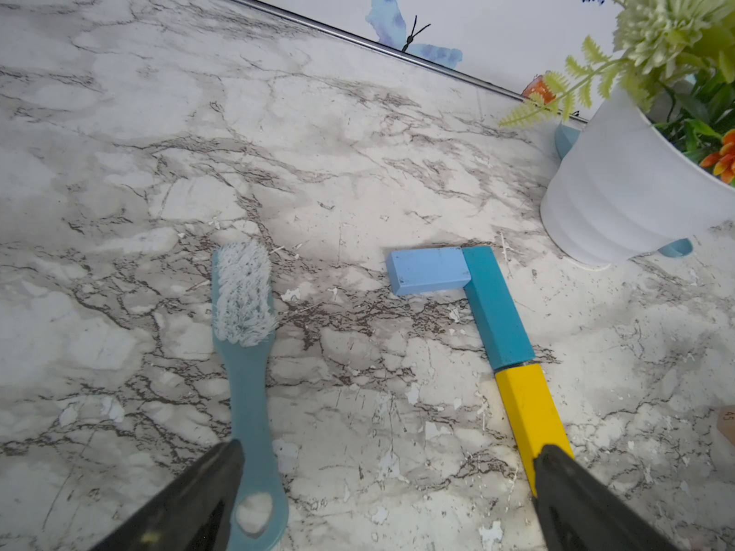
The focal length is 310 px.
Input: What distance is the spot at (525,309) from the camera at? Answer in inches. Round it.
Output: 10 inches
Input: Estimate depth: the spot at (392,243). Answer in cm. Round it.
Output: 25 centimeters
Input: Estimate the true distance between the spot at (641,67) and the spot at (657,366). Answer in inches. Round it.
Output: 9 inches
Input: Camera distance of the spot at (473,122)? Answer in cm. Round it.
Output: 35 centimeters
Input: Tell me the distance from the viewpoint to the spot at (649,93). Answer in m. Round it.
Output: 0.20 meters
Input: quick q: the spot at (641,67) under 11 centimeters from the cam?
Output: No
